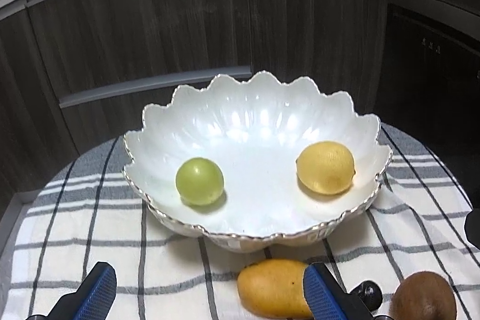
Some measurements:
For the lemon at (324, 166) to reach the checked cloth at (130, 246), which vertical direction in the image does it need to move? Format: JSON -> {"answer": "down"}
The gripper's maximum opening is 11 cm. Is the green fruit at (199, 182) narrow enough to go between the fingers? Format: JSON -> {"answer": true}
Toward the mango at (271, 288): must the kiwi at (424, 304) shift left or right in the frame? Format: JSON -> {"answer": "left"}
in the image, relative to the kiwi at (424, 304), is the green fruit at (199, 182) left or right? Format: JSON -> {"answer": "left"}
